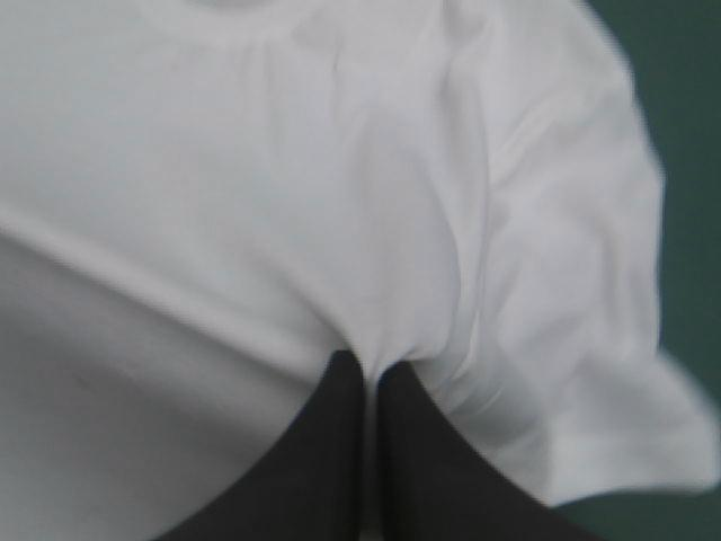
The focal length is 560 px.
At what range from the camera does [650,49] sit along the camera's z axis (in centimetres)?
27.4

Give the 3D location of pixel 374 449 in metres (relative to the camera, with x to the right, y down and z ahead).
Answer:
(0.003, 0.038, 0.105)

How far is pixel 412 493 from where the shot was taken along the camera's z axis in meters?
0.069

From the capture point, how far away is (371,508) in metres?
0.110

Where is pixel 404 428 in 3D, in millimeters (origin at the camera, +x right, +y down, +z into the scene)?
(7, 28, 86)

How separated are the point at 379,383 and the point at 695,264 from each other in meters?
0.208

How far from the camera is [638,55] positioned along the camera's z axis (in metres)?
0.275

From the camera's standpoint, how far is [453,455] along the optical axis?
79 millimetres

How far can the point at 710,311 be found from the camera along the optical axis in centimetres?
24.4

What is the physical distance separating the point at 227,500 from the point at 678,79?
0.284 metres

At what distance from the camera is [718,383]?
24.1 centimetres

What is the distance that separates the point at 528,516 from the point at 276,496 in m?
0.030

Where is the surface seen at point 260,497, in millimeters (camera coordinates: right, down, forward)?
(-12, 31, 68)

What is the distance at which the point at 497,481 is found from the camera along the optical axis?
2.88 inches

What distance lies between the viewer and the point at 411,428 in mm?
86

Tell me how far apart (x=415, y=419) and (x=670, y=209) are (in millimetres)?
219
